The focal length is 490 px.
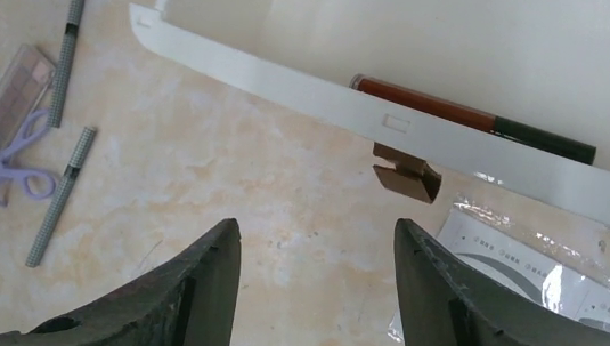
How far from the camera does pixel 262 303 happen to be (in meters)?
0.34

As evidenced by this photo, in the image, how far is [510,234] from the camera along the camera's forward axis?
27.2cm

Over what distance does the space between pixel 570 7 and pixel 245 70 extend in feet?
0.44

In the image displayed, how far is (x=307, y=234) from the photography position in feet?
1.08

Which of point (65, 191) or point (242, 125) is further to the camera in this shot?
point (65, 191)

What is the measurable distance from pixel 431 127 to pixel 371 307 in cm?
17.9

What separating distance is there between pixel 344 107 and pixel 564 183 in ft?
0.24

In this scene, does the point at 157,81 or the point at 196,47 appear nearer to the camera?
the point at 196,47

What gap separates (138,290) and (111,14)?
406 millimetres

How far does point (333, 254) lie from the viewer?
0.32 metres

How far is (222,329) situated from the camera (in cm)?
12.2

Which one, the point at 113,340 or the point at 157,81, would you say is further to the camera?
the point at 157,81

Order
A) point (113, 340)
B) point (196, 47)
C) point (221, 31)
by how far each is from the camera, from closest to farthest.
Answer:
point (113, 340) < point (196, 47) < point (221, 31)

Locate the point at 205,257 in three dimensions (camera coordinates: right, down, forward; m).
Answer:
(-0.021, 0.018, 0.109)

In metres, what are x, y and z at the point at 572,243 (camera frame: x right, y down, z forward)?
(0.144, 0.038, 0.257)

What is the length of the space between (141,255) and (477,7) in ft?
0.98

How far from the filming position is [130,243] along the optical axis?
1.294 ft

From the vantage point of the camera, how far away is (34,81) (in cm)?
46.2

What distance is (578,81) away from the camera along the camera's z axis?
0.619ft

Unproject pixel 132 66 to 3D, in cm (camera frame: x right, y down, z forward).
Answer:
(-14.4, -8.9, 41.8)

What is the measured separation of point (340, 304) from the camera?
312mm

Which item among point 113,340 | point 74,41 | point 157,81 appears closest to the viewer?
point 113,340

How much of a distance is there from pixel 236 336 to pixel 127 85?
225 millimetres
